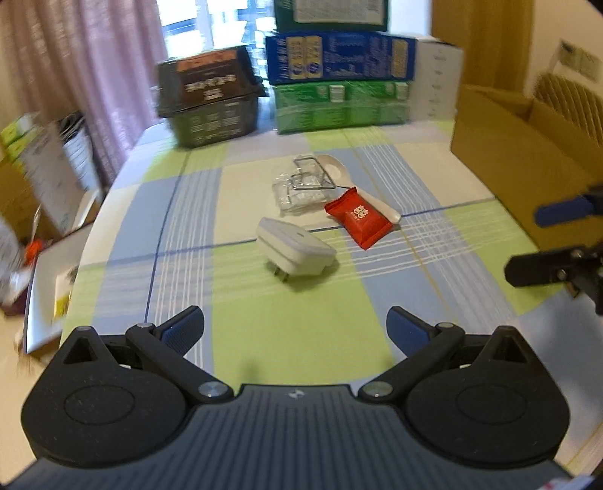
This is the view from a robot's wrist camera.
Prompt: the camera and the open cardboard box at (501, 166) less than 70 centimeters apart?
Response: Yes

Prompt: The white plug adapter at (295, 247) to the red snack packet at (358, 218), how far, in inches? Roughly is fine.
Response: 4

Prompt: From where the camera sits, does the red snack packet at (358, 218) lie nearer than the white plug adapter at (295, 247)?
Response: No

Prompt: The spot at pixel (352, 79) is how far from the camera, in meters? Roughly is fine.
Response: 0.43

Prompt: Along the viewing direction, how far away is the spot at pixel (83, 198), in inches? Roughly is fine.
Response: 40

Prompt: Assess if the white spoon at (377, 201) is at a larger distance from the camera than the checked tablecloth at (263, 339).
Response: Yes

